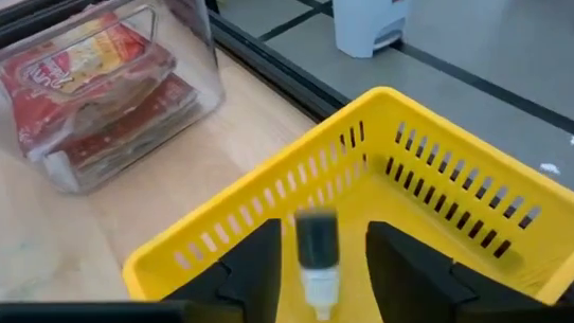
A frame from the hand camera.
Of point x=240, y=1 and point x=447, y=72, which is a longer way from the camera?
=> point x=240, y=1
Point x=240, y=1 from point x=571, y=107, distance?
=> 1.95 meters
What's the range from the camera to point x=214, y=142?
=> 0.26 meters
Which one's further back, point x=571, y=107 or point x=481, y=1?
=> point x=481, y=1
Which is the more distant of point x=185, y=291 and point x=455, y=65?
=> point x=455, y=65
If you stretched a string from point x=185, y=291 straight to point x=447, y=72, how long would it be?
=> 1.73 meters
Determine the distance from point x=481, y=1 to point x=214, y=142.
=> 2.19 meters
